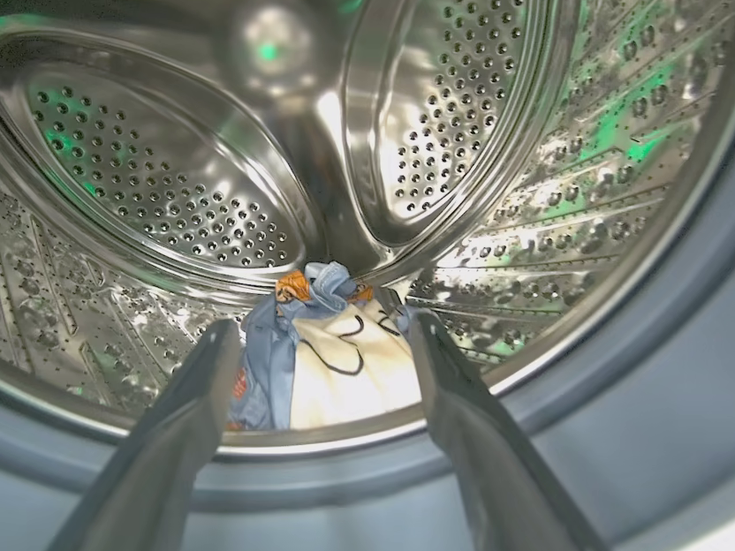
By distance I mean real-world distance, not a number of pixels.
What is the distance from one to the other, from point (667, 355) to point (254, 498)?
0.17m

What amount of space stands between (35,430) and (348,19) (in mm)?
325

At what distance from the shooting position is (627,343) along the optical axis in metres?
0.17

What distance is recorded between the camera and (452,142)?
0.39 m

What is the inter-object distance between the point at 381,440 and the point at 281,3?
11.85 inches

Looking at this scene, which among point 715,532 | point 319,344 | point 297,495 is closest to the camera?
point 715,532

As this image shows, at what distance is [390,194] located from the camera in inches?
16.08

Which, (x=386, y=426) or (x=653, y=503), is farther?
(x=386, y=426)

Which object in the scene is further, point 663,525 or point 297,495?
point 297,495

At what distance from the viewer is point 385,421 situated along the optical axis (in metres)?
0.22

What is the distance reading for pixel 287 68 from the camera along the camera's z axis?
33.3 cm

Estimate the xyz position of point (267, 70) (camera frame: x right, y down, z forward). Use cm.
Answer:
(-7.9, -16.4, 33.1)

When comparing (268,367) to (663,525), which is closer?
(663,525)

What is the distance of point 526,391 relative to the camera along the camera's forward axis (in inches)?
7.49

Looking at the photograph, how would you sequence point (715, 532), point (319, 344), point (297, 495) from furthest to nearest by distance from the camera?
point (319, 344), point (297, 495), point (715, 532)

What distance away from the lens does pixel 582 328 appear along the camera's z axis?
0.18 meters

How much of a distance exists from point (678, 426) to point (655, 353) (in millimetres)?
25

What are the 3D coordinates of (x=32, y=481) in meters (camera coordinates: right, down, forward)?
(-0.118, 0.073, 0.144)

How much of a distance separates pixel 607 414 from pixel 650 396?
0.053 ft

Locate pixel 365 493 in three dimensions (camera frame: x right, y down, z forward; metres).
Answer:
(-0.001, 0.093, 0.188)

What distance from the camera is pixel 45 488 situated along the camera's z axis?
0.474 ft

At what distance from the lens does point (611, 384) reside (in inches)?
6.61

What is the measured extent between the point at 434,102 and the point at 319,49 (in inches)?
4.37
